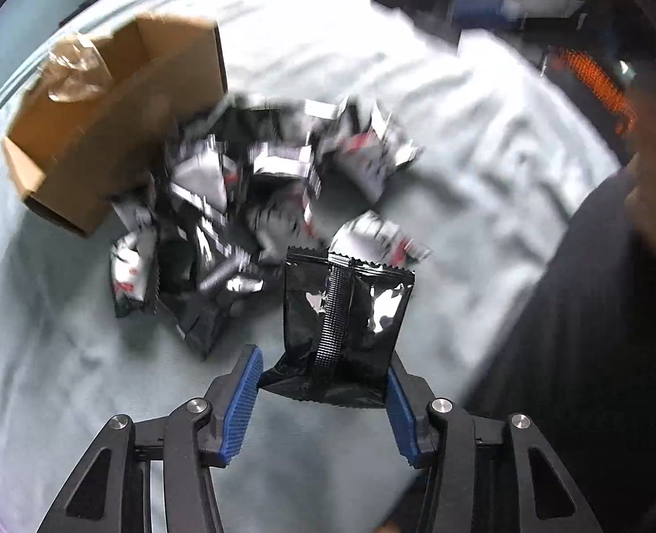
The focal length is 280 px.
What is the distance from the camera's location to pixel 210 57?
6.32 inches

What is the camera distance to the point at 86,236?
16.1 cm

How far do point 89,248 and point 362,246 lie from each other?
0.685 ft

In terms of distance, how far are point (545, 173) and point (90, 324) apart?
1.509ft

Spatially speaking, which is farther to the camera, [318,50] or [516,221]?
[318,50]

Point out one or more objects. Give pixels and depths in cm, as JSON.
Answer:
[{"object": "black packet", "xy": [344, 328], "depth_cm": 9.3}, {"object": "cardboard box", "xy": [112, 120], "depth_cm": 12.4}, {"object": "bed", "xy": [482, 161], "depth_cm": 21.9}]

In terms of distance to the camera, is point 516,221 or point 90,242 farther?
point 516,221

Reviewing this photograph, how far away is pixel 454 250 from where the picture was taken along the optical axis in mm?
196

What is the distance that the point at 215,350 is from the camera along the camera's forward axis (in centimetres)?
16.1

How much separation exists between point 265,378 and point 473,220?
0.19 m

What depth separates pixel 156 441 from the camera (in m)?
0.06

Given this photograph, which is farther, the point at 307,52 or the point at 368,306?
the point at 307,52

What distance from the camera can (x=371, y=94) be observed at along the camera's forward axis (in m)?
0.23

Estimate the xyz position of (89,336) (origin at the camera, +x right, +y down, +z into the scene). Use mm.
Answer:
(-176, 49, 145)

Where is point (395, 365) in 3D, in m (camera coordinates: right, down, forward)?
(0.025, 0.036, 0.096)

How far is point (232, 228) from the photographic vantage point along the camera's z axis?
14.9cm

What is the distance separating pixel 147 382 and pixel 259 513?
0.392 ft

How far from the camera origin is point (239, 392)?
81 mm
